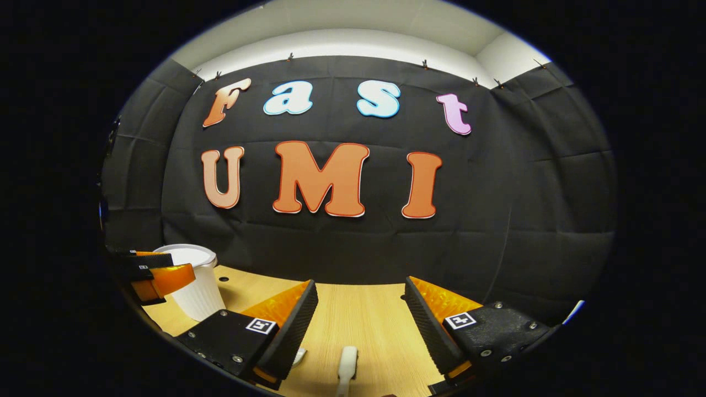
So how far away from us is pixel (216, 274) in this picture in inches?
About 22.6 inches
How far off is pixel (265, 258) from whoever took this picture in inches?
About 26.5 inches
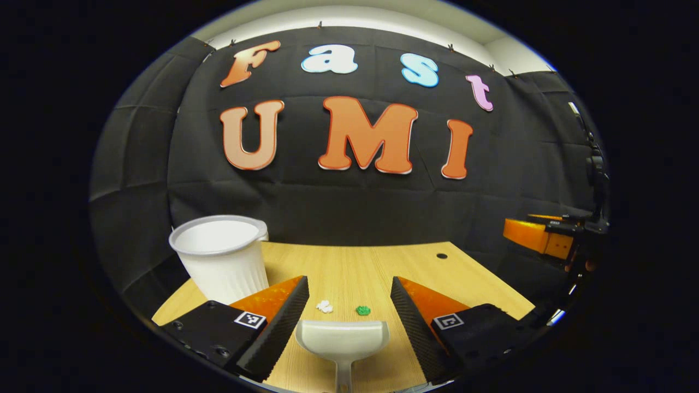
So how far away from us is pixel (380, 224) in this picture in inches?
About 28.2 inches
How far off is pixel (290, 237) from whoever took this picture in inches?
About 28.3 inches
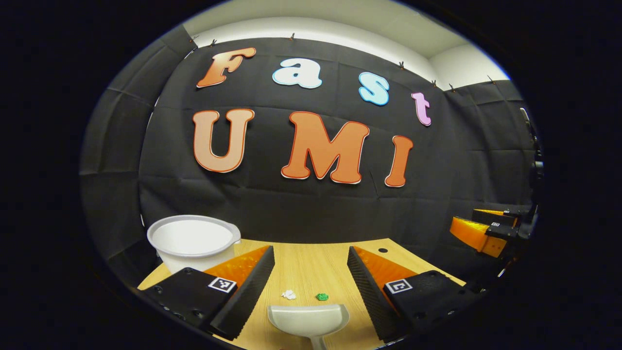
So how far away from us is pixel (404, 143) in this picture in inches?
About 28.7 inches
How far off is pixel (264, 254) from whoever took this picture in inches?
About 5.0 inches
